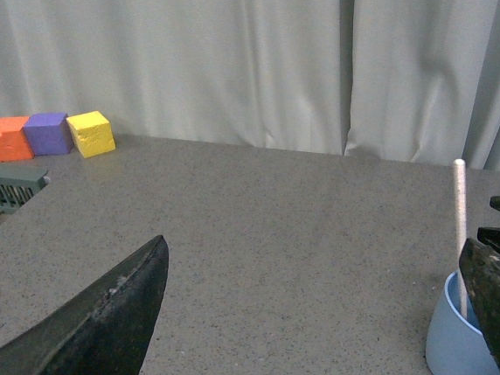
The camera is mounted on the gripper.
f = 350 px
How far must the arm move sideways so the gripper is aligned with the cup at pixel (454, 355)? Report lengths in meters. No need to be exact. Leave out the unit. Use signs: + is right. +0.14
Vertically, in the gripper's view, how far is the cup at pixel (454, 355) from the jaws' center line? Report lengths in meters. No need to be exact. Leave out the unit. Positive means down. +0.21
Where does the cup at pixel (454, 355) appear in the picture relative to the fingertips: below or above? below
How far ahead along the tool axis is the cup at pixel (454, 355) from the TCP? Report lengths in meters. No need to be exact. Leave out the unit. 0.11
